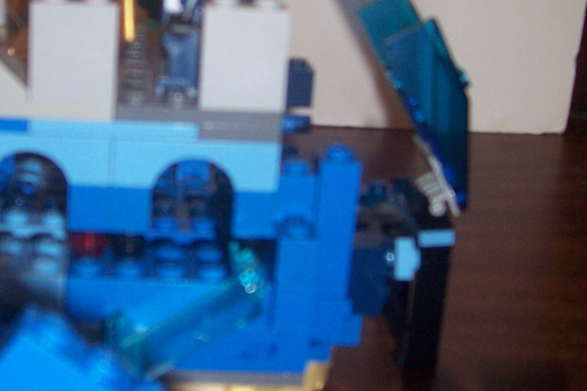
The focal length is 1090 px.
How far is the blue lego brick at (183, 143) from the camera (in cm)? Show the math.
Endpoints: (112, 153), (280, 160)
Actual size ≈ 3.3 cm
Size in the image = sqrt((280 - 112)^2 + (160 - 153)^2) = 168 px
Depth = focal length * actual size / size in the image = 1090 * 3.3 / 168 = 21.4 cm
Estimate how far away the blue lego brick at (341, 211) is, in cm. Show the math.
Endpoints: (339, 143), (334, 298)
Actual size ≈ 3.1 cm
Size in the image = sqrt((339 - 334)^2 + (298 - 143)^2) = 155 px
Depth = focal length * actual size / size in the image = 1090 * 3.1 / 155 = 21.8 cm
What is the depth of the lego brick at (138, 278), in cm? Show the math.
Endpoints: (66, 282), (230, 275)
Actual size ≈ 3.3 cm
Size in the image = sqrt((230 - 66)^2 + (282 - 275)^2) = 164 px
Depth = focal length * actual size / size in the image = 1090 * 3.3 / 164 = 21.9 cm
